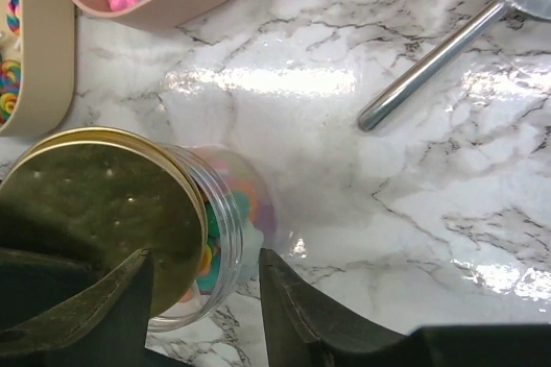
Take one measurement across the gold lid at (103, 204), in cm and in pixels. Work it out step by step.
True span ≈ 7.5 cm
Edge pixels: (17, 162), (201, 253)
Span in pixels = √((201 − 17)² + (253 − 162)²) = 205 px
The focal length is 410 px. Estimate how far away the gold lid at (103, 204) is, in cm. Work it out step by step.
Depth = focal length × true span / span in pixels = 410 × 7.5 / 205 = 15.0 cm
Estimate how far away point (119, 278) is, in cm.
11.2
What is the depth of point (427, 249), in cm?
18.4
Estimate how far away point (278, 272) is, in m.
0.115
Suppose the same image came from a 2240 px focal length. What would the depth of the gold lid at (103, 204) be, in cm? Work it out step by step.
Depth = focal length × true span / span in pixels = 2240 × 7.5 / 205 = 82.0 cm
